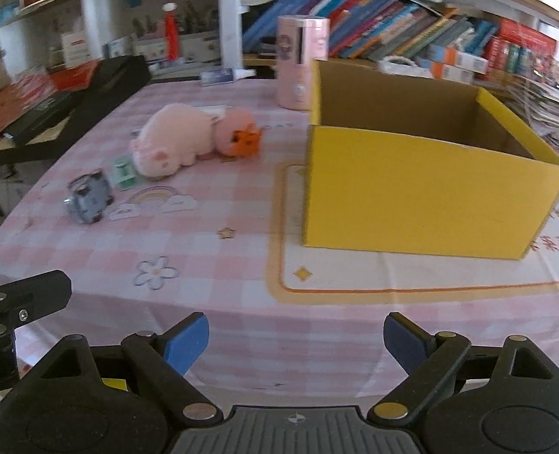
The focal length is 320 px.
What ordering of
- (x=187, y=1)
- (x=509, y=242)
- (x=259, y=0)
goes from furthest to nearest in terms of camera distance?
(x=187, y=1) > (x=259, y=0) > (x=509, y=242)

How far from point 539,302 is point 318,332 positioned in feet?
0.730

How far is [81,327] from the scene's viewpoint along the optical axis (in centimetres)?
27.5

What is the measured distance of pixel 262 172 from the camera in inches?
15.06

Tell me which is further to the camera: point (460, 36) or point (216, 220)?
point (460, 36)

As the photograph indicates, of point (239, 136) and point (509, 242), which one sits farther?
point (239, 136)

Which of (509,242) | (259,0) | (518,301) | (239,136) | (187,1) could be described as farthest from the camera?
(187,1)

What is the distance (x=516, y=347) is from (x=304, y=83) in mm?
507

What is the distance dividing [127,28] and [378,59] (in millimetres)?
745

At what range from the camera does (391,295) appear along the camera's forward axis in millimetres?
251

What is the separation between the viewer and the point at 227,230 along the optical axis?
30.8 centimetres

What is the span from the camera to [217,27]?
75.9cm

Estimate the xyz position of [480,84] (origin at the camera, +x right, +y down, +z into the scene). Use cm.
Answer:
(50.3, -37.0, 65.3)

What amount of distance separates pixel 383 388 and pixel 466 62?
0.737 metres

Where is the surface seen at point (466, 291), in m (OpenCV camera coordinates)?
(0.167, 0.057, 0.252)

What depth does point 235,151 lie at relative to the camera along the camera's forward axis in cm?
38.4

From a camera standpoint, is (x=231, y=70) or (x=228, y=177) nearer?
(x=228, y=177)

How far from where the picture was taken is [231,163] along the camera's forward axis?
0.397m

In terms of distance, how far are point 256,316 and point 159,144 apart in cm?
22.2

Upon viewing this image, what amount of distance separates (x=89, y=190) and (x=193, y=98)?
0.360m

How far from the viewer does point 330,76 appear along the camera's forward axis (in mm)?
381

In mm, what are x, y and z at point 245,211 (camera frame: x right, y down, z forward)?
(-35, -15, 328)

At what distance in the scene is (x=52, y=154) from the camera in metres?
0.492
